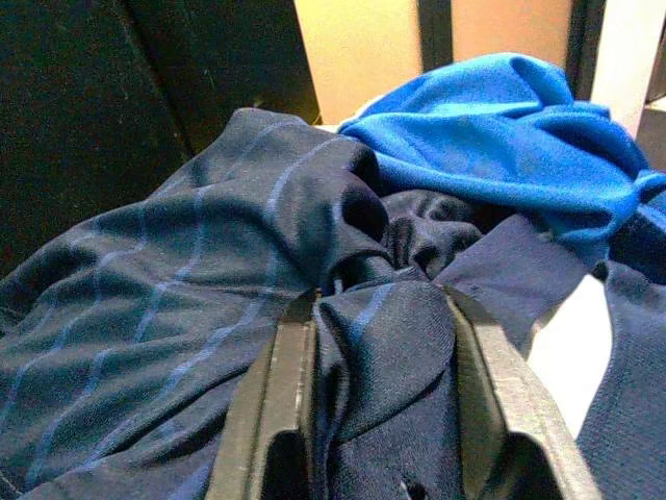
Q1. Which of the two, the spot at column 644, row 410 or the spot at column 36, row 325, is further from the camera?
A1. The spot at column 36, row 325

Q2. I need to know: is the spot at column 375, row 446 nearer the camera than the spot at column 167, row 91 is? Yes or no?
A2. Yes

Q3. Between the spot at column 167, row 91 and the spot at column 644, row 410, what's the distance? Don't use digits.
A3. Three hundred sixty-six millimetres

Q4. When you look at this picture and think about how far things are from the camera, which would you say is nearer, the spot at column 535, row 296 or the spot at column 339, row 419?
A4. The spot at column 339, row 419

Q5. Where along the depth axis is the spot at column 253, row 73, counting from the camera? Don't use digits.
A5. Three hundred seventy-nine millimetres

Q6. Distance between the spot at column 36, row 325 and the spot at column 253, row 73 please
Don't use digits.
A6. Three hundred six millimetres

